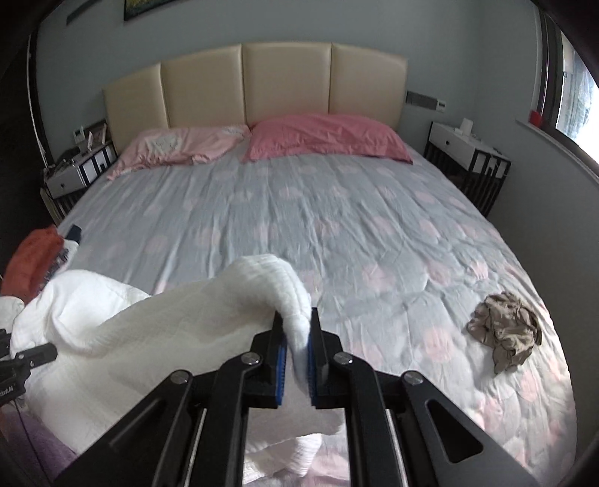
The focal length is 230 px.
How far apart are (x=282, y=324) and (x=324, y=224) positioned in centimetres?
47.9

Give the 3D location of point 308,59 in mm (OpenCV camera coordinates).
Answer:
(61, -1012, 892)

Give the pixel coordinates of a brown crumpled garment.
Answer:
[505, 330]

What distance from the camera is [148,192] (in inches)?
28.06

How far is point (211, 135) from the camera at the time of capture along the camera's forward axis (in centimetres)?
96.1

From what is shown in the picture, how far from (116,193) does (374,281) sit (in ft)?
3.370

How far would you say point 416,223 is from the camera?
0.574 m

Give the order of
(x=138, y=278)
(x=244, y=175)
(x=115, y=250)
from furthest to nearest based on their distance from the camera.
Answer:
1. (x=244, y=175)
2. (x=115, y=250)
3. (x=138, y=278)

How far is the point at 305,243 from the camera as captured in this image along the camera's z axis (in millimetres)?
516

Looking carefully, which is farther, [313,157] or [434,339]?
[313,157]

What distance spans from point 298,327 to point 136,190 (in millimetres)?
951

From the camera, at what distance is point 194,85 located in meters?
0.912

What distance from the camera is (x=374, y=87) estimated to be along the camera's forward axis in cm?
100.9

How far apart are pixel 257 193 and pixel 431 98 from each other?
1.421 m

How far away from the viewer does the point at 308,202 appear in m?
0.634

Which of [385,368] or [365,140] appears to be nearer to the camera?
[385,368]

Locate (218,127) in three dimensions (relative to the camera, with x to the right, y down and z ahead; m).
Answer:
(-0.419, -0.664, 1.041)

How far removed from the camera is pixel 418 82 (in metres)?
1.034

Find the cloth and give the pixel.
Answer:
(150, 337)
